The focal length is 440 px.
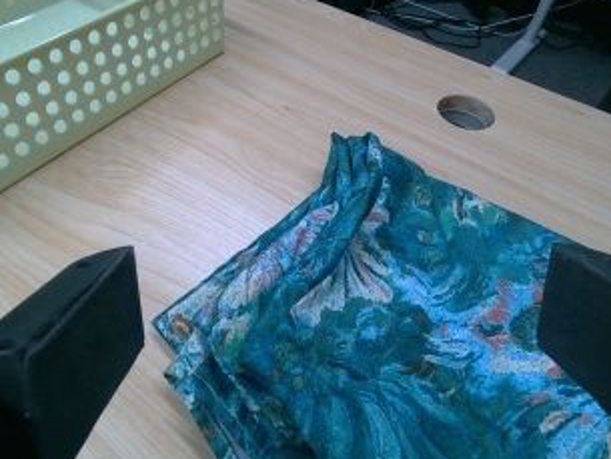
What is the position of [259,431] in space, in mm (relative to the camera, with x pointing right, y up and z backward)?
(-21, -92, -198)

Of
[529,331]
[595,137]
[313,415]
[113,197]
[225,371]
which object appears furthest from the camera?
[595,137]

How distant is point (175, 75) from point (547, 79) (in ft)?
5.567

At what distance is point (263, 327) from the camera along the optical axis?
196 millimetres

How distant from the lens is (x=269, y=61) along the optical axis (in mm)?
409

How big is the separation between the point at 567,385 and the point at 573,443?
0.091 ft

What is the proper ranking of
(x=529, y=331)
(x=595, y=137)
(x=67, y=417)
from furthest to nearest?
(x=595, y=137)
(x=529, y=331)
(x=67, y=417)

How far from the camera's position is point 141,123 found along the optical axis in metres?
0.340

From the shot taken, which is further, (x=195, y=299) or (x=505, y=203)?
(x=505, y=203)

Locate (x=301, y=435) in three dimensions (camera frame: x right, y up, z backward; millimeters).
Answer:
(-2, -87, -182)

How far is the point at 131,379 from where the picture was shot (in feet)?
0.711

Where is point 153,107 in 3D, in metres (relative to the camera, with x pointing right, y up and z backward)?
(-0.125, 0.100, -0.353)

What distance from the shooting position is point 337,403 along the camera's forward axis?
180 millimetres

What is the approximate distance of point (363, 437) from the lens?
17.2cm

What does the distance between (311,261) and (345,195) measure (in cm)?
5.6

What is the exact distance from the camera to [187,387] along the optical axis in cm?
20.3

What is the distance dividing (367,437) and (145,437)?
0.105 meters

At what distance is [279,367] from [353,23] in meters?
0.402

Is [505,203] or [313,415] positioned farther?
[505,203]

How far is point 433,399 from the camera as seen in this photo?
0.665 ft

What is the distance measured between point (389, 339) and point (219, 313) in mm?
87

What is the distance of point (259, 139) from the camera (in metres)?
0.339

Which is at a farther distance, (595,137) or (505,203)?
(595,137)
